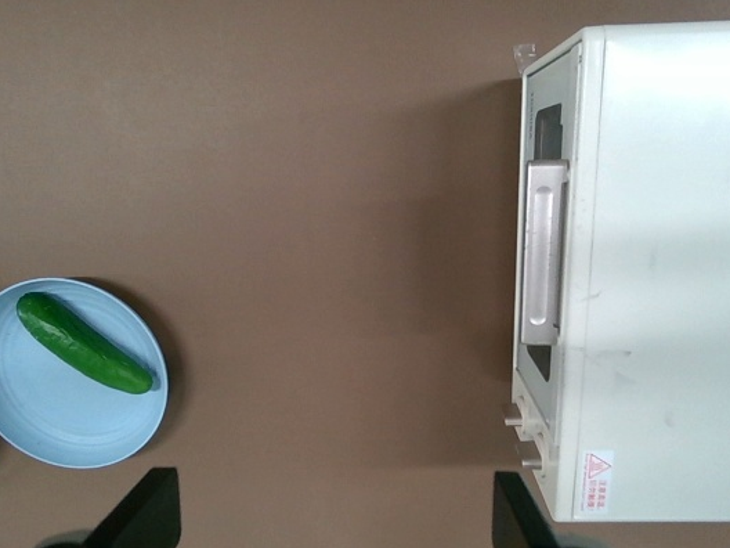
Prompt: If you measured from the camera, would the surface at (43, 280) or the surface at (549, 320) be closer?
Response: The surface at (549, 320)

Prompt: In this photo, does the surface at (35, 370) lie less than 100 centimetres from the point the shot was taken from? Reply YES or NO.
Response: YES

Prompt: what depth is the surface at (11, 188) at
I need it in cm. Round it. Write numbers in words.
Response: Fifty-eight centimetres

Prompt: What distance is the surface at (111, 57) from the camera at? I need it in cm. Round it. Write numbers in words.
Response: Fifty-four centimetres

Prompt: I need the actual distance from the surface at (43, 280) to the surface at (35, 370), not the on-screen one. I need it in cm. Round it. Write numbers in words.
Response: Twelve centimetres

